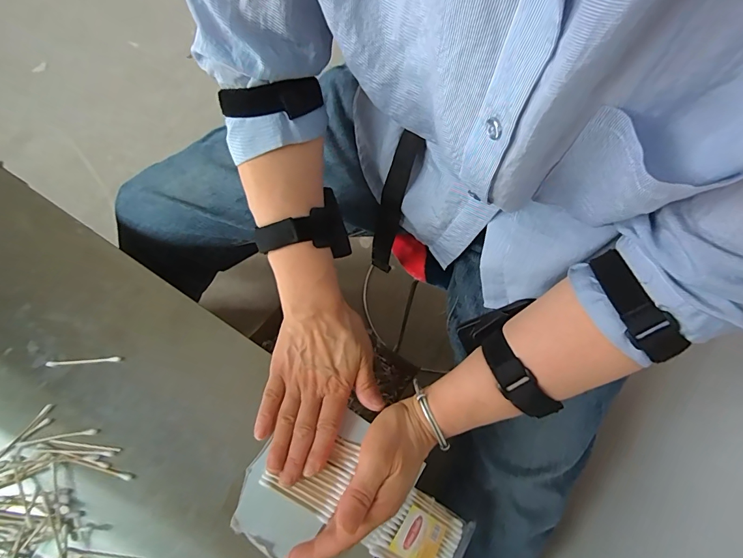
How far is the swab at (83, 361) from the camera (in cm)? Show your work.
Edges: (44, 364), (123, 358)
Physical span ≈ 8.2 cm
Apparent span = √((123 - 44)² + (364 - 358)²) = 79 px
Focal length ≈ 400 px
Depth = focal length · physical span / apparent span = 400 · 8.2 / 79 = 41.5 cm
